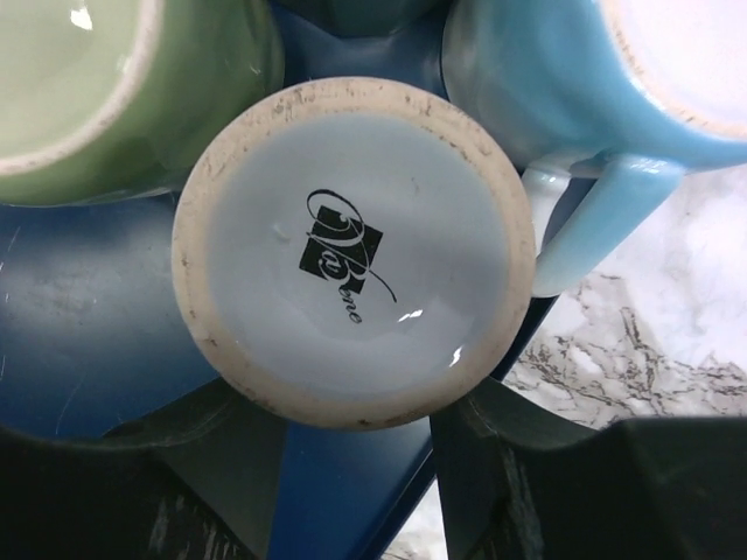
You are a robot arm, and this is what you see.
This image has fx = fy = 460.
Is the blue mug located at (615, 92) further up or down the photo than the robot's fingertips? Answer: up
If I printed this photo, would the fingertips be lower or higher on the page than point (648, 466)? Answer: higher
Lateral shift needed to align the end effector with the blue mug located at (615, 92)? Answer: 0.051 meters right
